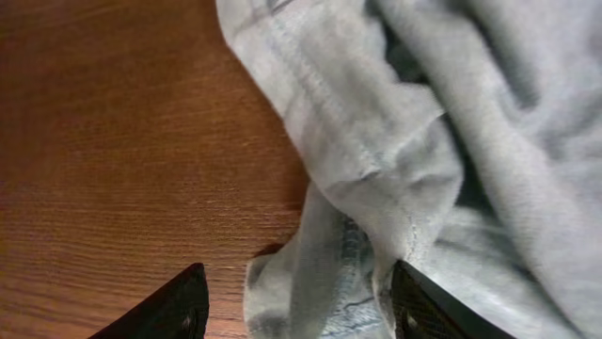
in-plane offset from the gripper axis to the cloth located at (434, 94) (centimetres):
4.1 right, 5.2 up
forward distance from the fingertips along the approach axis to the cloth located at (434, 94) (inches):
0.9
